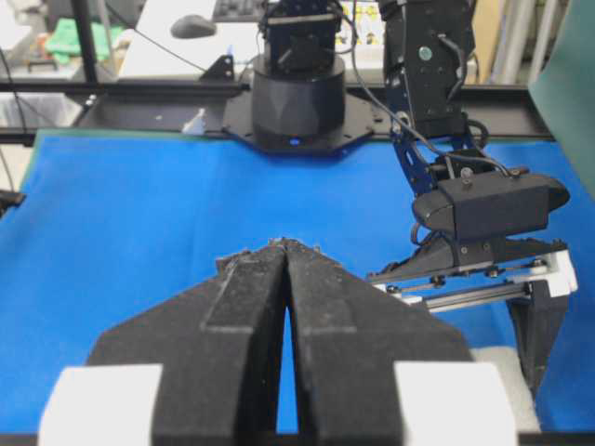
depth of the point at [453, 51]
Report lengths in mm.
444 millimeters
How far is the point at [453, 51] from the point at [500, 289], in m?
0.176 meters
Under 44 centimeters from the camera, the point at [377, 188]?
no
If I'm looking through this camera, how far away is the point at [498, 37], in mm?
2782 millimeters
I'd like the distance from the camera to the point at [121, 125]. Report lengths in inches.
32.3 inches
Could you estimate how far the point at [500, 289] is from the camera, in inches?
16.3 inches
